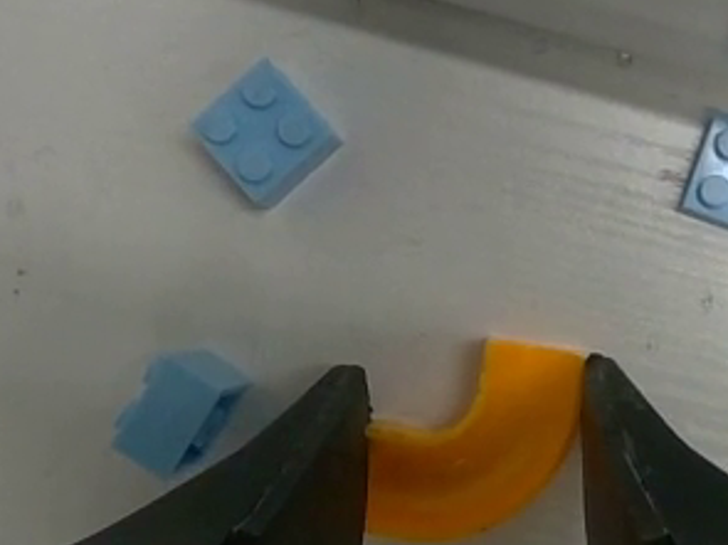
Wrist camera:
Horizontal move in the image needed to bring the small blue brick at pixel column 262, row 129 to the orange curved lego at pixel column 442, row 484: right.
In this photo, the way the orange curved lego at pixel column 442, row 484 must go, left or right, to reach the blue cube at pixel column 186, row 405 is left.
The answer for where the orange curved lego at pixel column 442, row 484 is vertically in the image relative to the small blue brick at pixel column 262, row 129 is down.
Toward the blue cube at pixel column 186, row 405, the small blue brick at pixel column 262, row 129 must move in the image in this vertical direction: down.
